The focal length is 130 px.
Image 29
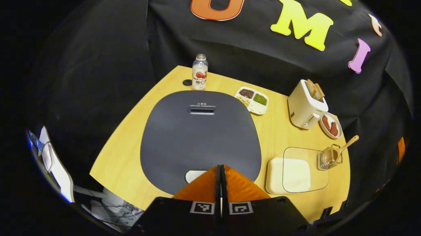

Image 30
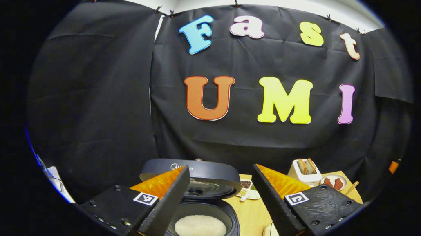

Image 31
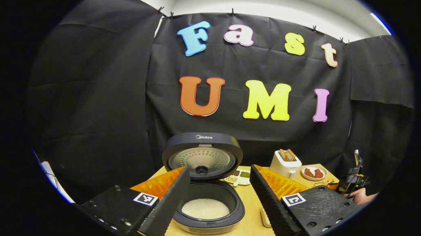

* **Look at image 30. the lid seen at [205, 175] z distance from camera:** 0.18 meters
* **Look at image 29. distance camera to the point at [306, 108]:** 0.39 meters
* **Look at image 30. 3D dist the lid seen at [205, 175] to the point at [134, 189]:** 0.11 meters
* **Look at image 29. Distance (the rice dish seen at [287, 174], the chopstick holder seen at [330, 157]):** 0.19 meters
